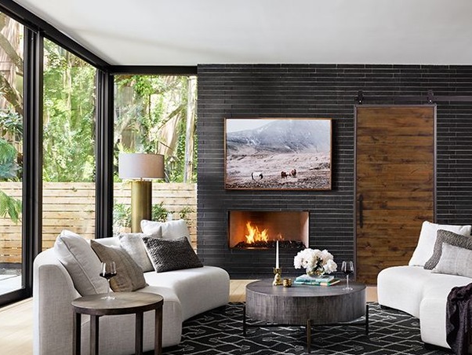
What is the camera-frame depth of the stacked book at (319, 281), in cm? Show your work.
Edge pixels: (294, 279), (340, 281)
Real size across the view ≈ 37.6 cm
Size in pixels = √((340 − 294)² + (281 − 279)²) = 46 px
Focal length ≈ 560 px
Distance = focal length × real size / size in pixels = 560 × 37.6 / 46 = 457.7 cm
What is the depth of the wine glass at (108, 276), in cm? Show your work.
Edge pixels: (110, 262), (110, 299)
Real size across the view ≈ 20.9 cm
Size in pixels = 299 − 262 = 37 px
Distance = focal length × real size / size in pixels = 560 × 20.9 / 37 = 316.3 cm
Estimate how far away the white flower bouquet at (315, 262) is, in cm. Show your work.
Edge pixels: (293, 260), (337, 265)
Real size across the view ≈ 36.2 cm
Size in pixels = √((337 − 293)² + (265 − 260)²) = 44 px
Distance = focal length × real size / size in pixels = 560 × 36.2 / 44 = 460.7 cm
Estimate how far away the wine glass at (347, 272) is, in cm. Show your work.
Edge pixels: (346, 261), (350, 290)
Real size across the view ≈ 22.2 cm
Size in pixels = √((350 − 346)² + (290 − 261)²) = 29 px
Distance = focal length × real size / size in pixels = 560 × 22.2 / 29 = 428.7 cm
